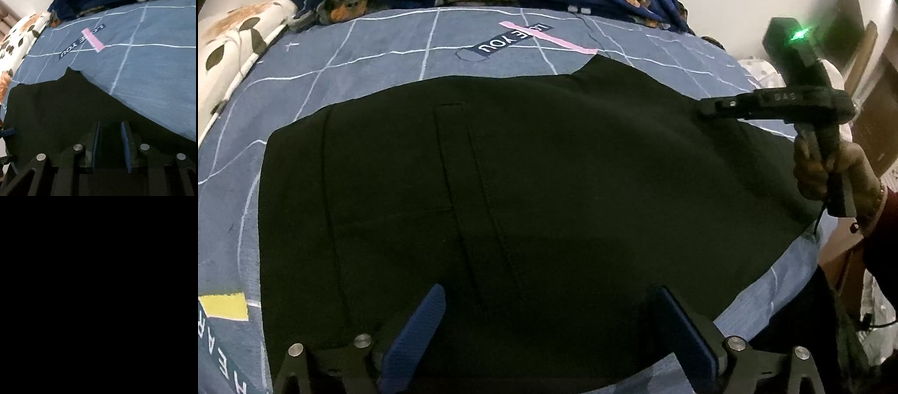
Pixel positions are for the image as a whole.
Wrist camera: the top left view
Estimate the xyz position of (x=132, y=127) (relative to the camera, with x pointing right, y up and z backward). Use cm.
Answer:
(3.4, -2.9, -11.7)

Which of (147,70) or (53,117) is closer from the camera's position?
(147,70)

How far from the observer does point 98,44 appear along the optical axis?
0.226 meters

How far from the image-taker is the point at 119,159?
0.105 meters

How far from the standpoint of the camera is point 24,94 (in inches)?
10.16

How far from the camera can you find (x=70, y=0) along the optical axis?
0.303 m

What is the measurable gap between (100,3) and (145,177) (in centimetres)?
37.3

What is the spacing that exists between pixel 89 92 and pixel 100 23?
0.673 feet

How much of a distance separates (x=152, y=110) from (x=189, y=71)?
0.068 metres

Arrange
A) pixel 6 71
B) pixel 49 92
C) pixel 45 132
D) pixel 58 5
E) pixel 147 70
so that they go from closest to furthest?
pixel 147 70 → pixel 45 132 → pixel 49 92 → pixel 58 5 → pixel 6 71

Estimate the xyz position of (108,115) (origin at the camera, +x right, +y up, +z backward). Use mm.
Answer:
(11, -19, -134)

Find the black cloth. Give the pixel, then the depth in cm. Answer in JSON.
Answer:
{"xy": [62, 116], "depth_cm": 16.8}

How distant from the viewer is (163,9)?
0.172 metres

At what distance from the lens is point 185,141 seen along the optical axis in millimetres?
86

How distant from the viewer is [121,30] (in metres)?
0.208

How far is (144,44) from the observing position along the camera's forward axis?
0.166 m

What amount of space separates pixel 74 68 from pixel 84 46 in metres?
0.057

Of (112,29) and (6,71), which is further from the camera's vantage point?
(6,71)
